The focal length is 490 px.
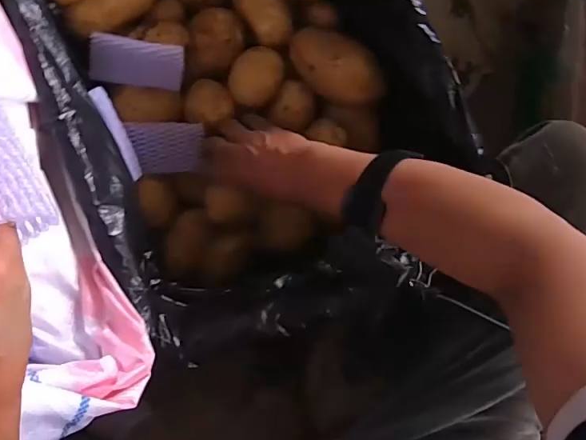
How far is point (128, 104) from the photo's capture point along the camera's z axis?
0.488m

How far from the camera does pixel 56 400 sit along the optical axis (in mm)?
286

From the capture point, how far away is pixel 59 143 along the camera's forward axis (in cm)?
35.9

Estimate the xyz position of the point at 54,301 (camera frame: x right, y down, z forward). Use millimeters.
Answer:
(-187, 66, 353)

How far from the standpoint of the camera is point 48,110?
352 millimetres

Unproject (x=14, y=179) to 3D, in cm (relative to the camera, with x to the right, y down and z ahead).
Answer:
(-12.8, -2.1, 20.2)

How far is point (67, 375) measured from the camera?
1.003 feet

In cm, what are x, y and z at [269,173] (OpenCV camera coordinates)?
(-2.0, -4.1, 43.9)

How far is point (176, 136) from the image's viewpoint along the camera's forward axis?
1.677 ft

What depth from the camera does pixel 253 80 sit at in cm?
51.2

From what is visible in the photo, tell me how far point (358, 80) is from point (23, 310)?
1.254 feet

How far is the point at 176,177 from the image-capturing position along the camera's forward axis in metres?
0.532

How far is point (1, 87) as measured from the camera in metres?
0.307
